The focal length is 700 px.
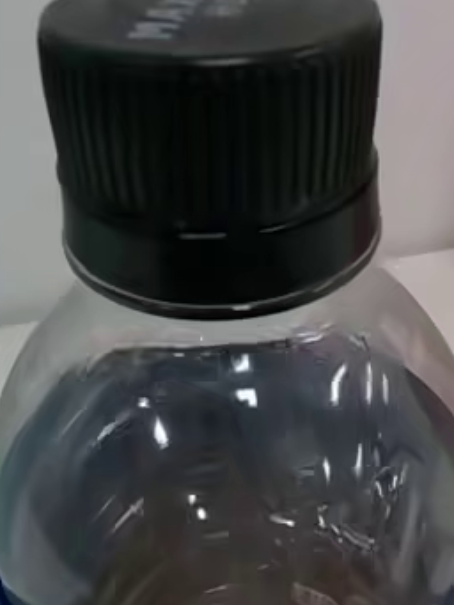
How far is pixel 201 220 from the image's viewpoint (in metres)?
0.07

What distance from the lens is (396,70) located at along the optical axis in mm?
302

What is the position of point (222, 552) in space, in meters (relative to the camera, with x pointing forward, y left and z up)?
(0.080, 0.000, -0.029)

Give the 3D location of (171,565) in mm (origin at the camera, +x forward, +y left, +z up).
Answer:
(81, 7, -31)

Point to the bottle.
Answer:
[240, 465]

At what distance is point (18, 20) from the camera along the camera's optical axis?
0.863 ft

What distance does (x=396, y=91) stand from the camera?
30.7 cm

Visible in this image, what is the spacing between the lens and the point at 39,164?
0.30m

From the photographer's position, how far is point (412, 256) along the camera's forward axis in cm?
35.9

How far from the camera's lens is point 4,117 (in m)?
0.28

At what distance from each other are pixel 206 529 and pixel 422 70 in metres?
0.27

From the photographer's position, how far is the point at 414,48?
29.8 cm
